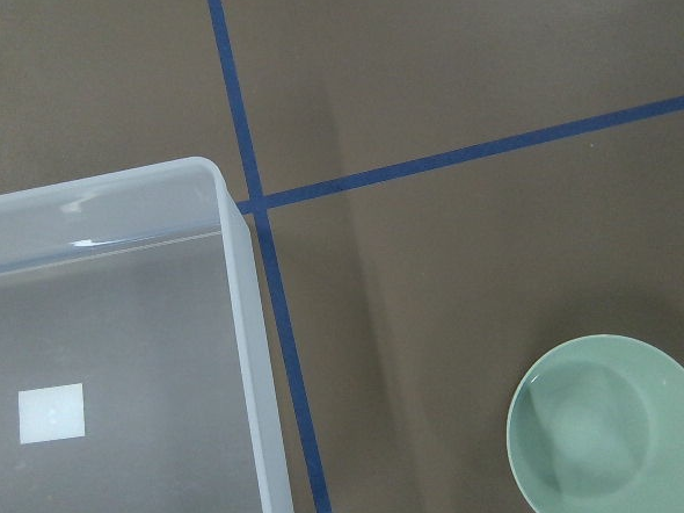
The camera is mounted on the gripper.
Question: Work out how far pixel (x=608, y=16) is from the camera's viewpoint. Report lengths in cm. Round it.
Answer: 39

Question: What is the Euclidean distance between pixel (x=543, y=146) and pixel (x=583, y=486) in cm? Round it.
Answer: 23

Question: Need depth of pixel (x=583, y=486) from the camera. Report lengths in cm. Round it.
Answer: 34

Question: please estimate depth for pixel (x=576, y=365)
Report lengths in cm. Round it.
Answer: 35

